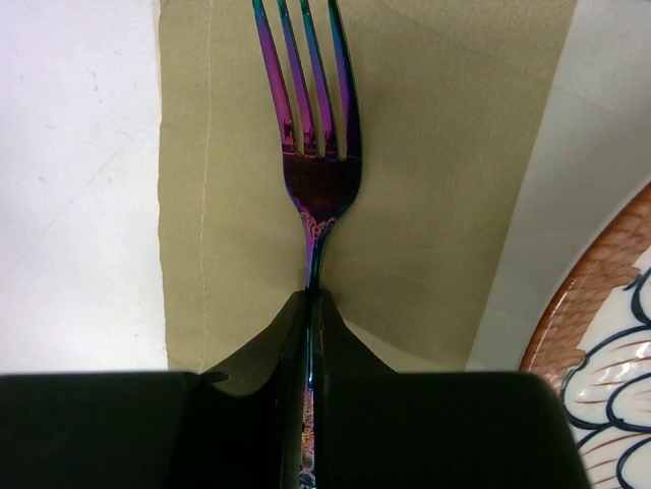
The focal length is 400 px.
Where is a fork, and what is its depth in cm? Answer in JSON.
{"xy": [321, 175], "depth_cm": 12.5}
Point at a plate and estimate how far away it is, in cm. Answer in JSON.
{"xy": [588, 346], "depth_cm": 9.1}
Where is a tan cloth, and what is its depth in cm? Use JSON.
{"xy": [455, 73], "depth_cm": 10.3}
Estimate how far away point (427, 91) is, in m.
0.107
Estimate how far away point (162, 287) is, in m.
0.201
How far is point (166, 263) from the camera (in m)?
0.190
